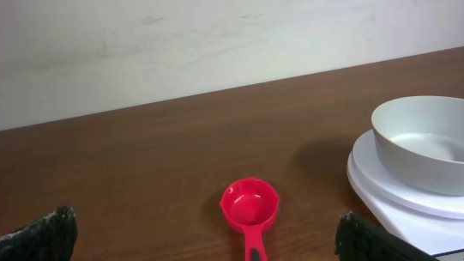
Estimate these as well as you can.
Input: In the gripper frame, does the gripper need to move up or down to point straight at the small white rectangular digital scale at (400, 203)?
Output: You'd move down.
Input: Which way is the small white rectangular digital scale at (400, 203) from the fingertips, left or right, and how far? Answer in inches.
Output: It's 7.0 inches right.
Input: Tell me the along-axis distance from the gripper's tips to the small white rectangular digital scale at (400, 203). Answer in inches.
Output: Approx. 5.2 inches.
